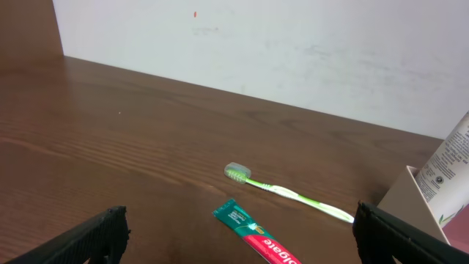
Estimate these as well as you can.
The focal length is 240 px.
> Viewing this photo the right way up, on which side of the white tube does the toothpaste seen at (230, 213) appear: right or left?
left
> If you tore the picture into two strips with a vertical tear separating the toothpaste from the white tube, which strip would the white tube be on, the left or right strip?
right
